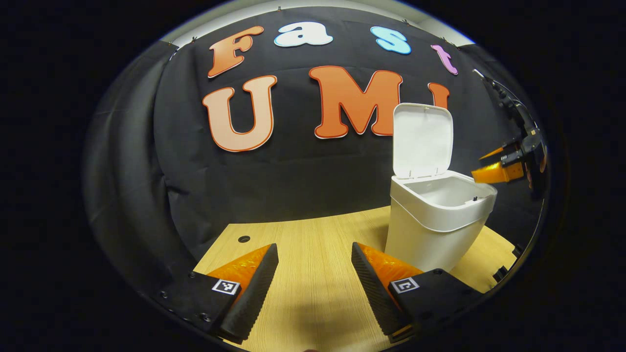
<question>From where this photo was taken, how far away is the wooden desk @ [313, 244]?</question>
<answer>It's about 0.530 meters away.</answer>
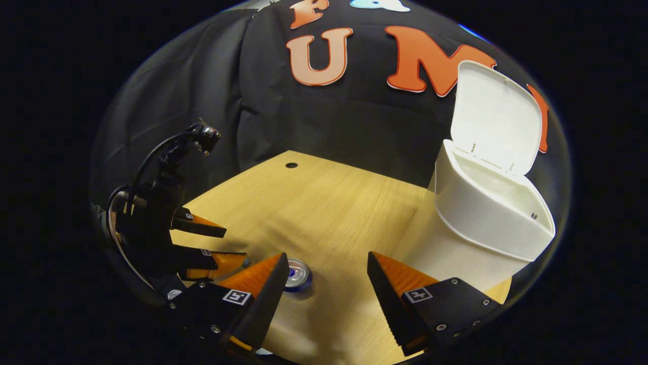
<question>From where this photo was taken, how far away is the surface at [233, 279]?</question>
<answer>It's about 0.085 meters away.</answer>
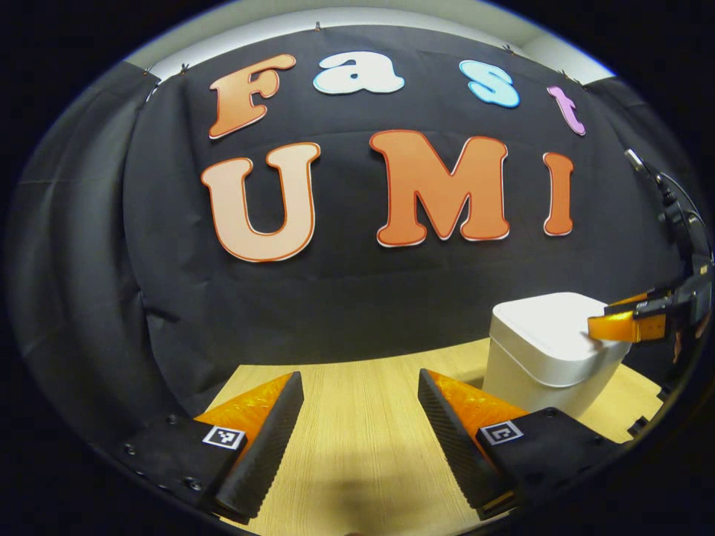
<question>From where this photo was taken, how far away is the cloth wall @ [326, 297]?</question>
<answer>It's about 0.580 meters away.</answer>
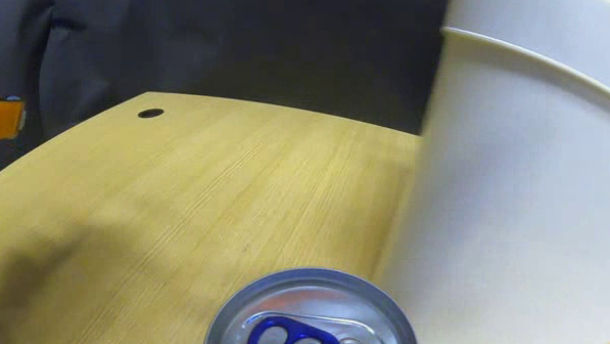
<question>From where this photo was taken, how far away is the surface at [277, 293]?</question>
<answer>It's about 0.096 meters away.</answer>
